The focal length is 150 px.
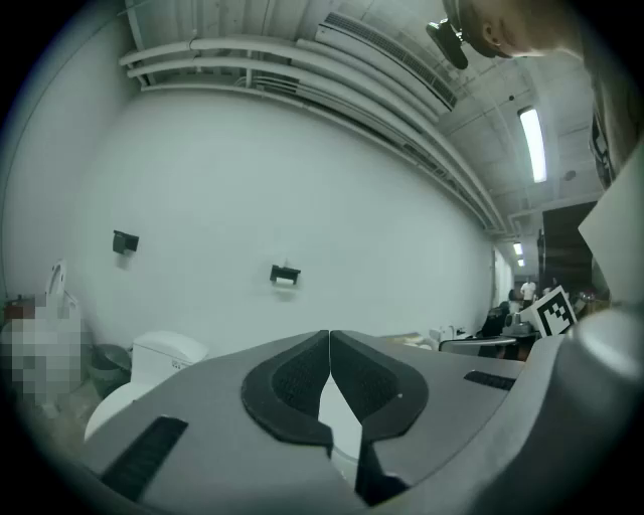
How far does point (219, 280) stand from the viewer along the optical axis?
836 mm

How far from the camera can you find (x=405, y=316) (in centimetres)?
137.4

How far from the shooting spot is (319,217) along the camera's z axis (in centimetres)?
110.9

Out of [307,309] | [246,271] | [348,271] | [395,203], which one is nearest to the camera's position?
[246,271]

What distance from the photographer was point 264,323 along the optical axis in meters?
0.913

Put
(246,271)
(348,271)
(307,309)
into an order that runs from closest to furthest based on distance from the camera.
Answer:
1. (246,271)
2. (307,309)
3. (348,271)

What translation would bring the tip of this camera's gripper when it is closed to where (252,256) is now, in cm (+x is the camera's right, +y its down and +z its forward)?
(-46.9, -5.4, 81.0)

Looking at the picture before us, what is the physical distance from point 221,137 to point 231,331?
4.672ft

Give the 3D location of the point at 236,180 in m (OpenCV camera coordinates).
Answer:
(-0.603, -0.532, 0.904)

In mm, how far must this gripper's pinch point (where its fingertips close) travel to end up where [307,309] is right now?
977

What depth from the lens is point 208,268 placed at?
81.4 centimetres

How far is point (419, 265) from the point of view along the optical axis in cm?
149.7

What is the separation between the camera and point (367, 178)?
1.317 m

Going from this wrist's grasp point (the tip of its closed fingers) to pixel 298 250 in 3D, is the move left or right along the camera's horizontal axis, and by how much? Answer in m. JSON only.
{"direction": "left", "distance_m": 0.185}

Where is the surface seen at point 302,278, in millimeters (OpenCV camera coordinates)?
(-149, 145, 1031)

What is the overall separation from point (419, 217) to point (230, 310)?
1990mm

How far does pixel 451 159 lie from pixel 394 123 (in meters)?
0.859

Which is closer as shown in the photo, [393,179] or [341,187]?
[341,187]

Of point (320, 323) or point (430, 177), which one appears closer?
point (320, 323)

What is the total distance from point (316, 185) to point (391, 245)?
0.865 m

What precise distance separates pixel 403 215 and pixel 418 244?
0.370 meters

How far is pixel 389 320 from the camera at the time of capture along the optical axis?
4.254 ft

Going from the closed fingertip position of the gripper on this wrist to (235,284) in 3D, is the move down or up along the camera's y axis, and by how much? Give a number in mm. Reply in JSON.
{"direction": "down", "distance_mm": 117}

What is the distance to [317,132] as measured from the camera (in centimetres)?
116.2

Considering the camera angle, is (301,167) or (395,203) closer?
(301,167)

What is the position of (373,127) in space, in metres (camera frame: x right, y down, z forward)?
(0.520, -1.362, 1.261)

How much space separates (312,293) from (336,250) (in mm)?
361
